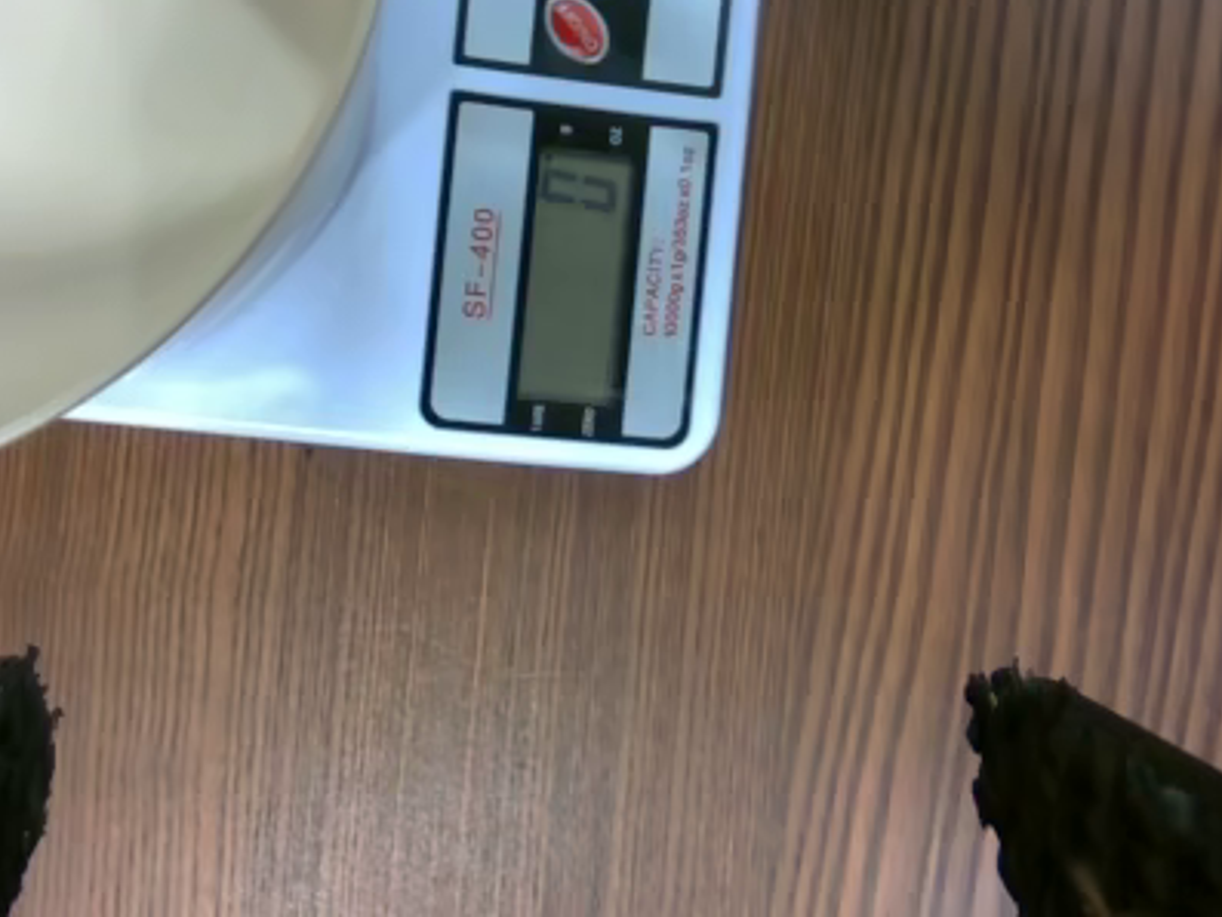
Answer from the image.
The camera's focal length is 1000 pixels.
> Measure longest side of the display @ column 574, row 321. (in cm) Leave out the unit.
5.0
